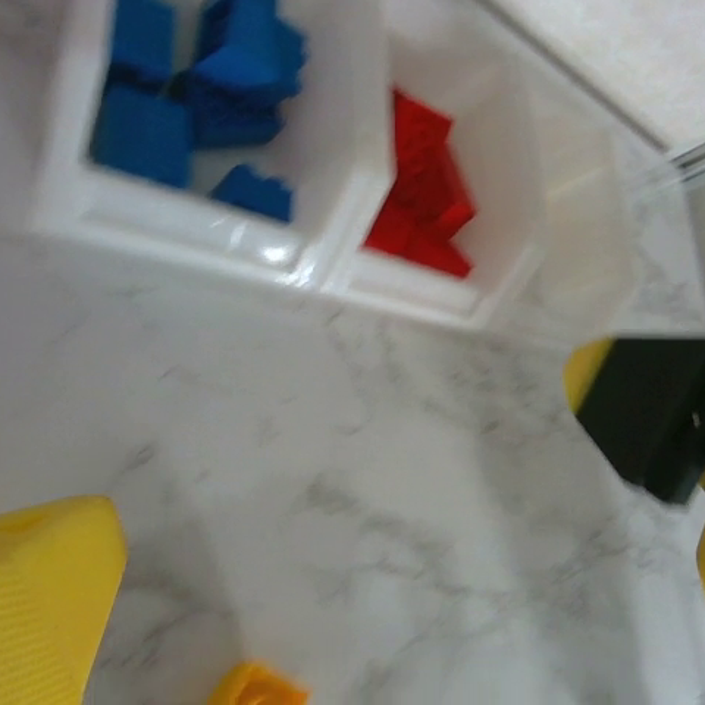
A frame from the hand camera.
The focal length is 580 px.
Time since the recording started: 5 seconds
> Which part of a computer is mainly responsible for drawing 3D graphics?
The graphics card (GPU)
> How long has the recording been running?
5 seconds
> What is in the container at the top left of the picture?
It holds several blue toy blocks.
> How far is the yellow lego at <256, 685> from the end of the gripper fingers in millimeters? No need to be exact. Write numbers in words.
one hundred seventy-seven millimetres
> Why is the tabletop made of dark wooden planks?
It isn't dark wood; the surface is white with a grey marble pattern.
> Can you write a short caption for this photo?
Toy blocks sorted by colour in white bins on a marble-patterned surface, seen from a gripper's camera.
